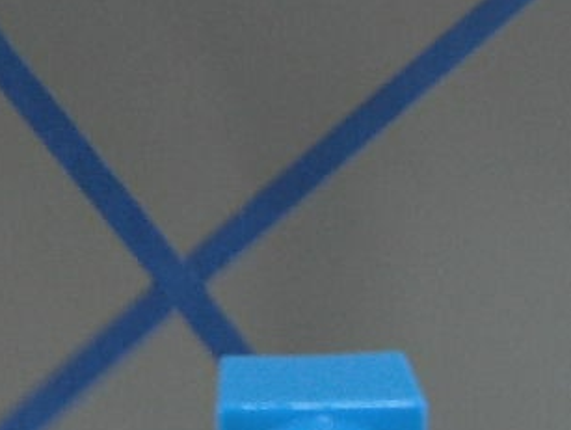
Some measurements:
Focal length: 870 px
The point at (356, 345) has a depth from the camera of 25.5 centimetres.
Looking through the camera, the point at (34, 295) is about 23.9 centimetres away.
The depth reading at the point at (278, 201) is 25.1 centimetres.
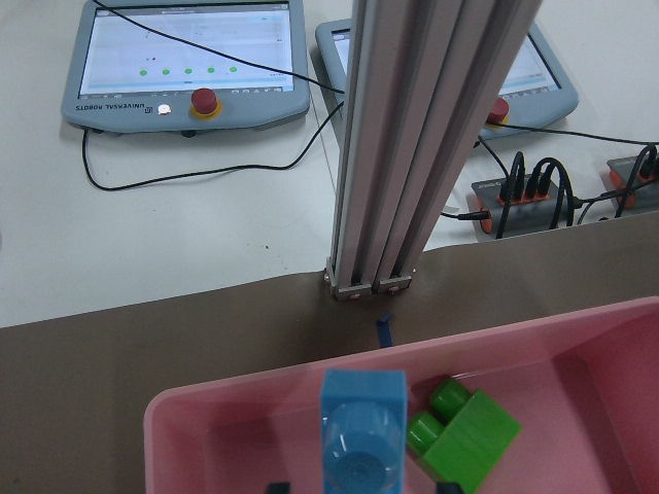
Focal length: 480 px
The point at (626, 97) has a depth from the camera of 65.9 centimetres.
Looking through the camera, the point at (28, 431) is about 34.8 centimetres away.
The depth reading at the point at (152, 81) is 60.2 centimetres.
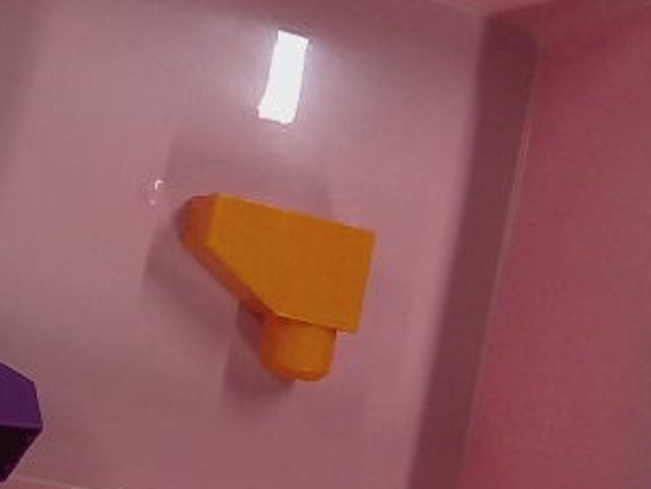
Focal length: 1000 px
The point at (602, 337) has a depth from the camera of 37.3 centimetres.
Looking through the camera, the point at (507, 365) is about 41.6 centimetres away.
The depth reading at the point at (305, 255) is 36.3 centimetres.
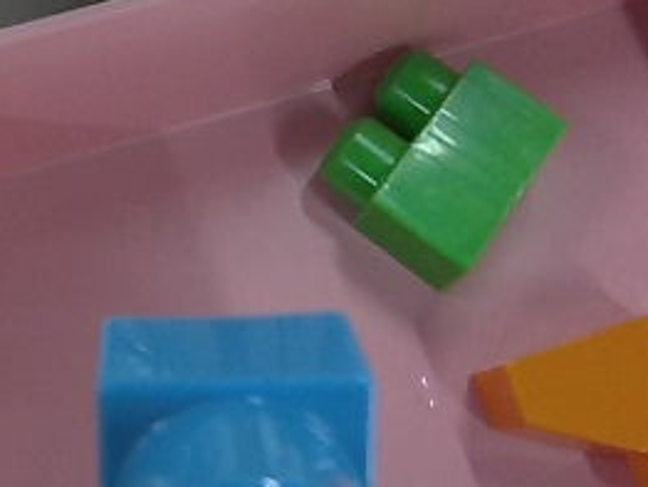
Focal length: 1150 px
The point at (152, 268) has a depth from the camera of 39.2 centimetres.
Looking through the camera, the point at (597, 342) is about 38.2 centimetres away.
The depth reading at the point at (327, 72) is 40.9 centimetres.
